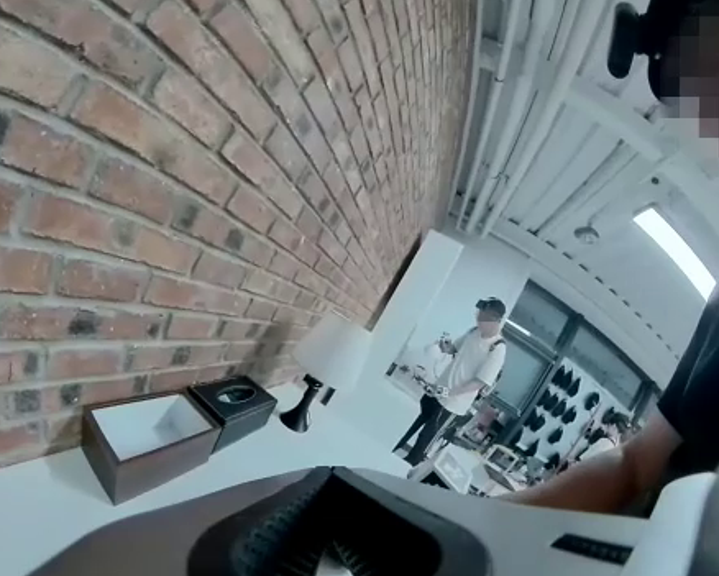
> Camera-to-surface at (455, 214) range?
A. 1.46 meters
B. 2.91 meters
B. 2.91 meters
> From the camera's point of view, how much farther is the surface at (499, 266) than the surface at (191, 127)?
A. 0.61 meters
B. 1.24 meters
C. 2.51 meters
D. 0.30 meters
C. 2.51 meters
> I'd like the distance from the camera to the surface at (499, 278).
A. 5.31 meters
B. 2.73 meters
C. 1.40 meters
B. 2.73 meters
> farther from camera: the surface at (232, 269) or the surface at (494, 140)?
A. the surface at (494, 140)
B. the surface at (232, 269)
A. the surface at (494, 140)
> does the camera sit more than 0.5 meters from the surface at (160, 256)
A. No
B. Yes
A. No
